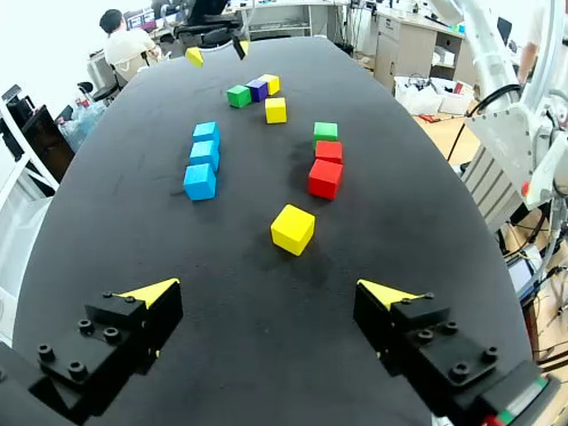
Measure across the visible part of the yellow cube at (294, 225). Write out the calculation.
Real size ~ 4.0 cm
Endpoints: (282, 248), (302, 211)
Apparent size = sqrt((302 - 282)**2 + (248 - 211)**2) = 42 px
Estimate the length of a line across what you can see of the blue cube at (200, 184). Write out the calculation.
Real size ~ 4.2 cm
Endpoints: (200, 165), (200, 200)
Apparent size = 200 - 165 = 35 px
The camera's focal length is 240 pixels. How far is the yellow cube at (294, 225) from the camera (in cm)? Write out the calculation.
Distance = focal length * real size / apparent size = 240 * 4.0 / 42 = 22.9 cm
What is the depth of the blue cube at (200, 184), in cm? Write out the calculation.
Distance = focal length * real size / apparent size = 240 * 4.2 / 35 = 28.8 cm
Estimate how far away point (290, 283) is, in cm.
20.9
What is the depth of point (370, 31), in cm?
195.7
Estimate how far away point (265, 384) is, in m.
0.151
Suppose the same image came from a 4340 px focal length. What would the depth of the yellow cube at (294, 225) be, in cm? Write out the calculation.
Distance = focal length * real size / apparent size = 4340 * 4.0 / 42 = 413.3 cm
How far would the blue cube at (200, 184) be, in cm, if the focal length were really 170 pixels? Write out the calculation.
Distance = focal length * real size / apparent size = 170 * 4.2 / 35 = 20.4 cm
